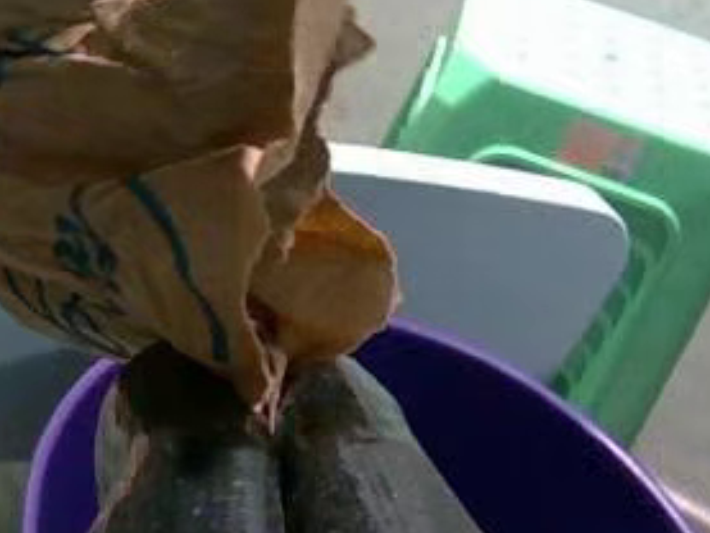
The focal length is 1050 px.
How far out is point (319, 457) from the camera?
76 mm

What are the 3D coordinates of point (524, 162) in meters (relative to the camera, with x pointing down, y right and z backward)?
(-0.079, 0.128, -0.849)

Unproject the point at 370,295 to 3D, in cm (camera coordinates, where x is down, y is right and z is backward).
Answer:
(0.3, 0.1, -9.0)

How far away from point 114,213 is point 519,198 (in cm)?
48.6

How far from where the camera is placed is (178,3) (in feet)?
0.272

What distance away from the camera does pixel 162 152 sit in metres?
0.087

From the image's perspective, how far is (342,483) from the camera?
72 mm

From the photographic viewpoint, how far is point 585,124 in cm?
83.4

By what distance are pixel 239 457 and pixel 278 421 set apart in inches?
0.46

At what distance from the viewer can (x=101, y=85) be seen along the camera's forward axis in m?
0.087

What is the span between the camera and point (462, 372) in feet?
1.708

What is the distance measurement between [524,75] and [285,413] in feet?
2.542

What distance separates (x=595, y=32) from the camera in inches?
37.65

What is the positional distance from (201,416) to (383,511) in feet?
0.061

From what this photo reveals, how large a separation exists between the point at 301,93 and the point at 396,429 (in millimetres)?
27

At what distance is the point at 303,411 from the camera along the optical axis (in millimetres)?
85

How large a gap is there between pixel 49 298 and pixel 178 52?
0.129 ft

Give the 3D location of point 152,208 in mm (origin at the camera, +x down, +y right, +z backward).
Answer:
(-5, -17, -85)
